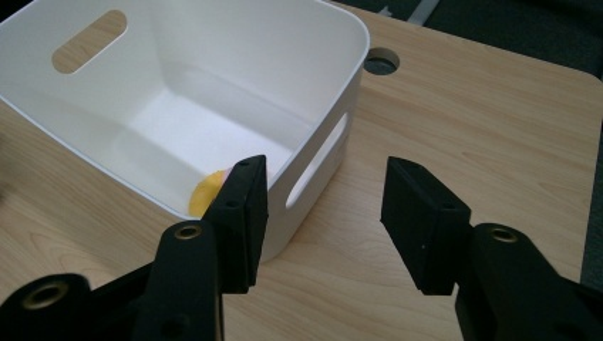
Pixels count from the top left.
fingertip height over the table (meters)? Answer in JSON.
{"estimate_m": 0.188}

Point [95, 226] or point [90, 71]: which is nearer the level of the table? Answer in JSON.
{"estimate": "point [95, 226]"}

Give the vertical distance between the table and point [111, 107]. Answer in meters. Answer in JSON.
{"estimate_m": 0.037}

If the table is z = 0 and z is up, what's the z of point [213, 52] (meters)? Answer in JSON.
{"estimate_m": 0.039}

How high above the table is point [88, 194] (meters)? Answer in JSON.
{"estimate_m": 0.000}

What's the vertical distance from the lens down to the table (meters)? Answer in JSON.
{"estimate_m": 0.291}

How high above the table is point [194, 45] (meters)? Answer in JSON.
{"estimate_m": 0.045}

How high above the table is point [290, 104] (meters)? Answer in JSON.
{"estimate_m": 0.017}

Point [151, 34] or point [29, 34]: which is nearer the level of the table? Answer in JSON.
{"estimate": "point [151, 34]"}

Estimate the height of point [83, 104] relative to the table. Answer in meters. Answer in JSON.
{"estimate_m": 0.062}

